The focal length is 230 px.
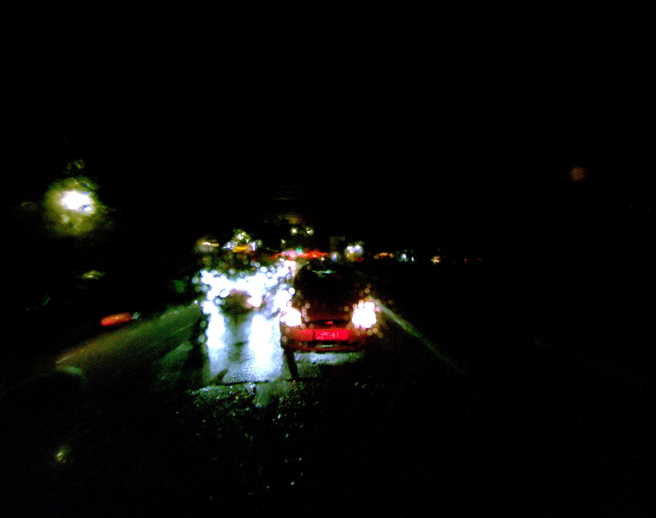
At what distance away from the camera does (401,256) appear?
208ft

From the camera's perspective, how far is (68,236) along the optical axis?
10.7m

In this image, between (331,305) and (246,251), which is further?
(246,251)

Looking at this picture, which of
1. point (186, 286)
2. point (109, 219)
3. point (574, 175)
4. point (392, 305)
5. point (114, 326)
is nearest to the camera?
point (114, 326)

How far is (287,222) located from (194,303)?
1781cm

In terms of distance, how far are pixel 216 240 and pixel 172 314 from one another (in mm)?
24080

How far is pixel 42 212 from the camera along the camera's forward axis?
9.62 meters

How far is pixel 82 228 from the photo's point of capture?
11.2 m

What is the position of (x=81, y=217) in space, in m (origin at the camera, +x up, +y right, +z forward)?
(2.12, -12.06, 11.21)

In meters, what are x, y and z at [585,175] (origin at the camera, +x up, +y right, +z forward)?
(1.01, 3.00, 2.70)

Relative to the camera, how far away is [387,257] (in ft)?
209

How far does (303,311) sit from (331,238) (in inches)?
1510

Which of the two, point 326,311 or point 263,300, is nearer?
point 326,311

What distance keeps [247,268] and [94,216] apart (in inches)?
398

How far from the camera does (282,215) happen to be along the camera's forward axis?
17831 millimetres

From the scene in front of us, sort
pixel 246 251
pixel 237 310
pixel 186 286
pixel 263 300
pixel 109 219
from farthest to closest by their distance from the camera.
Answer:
pixel 246 251
pixel 109 219
pixel 263 300
pixel 237 310
pixel 186 286

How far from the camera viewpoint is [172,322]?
137 inches

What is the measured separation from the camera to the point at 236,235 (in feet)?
216

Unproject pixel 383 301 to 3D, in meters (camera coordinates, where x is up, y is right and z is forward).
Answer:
(-1.38, 1.88, 7.99)

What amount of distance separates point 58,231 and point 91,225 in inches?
62.2

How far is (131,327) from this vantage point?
9.09ft

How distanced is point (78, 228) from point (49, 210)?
1332 mm
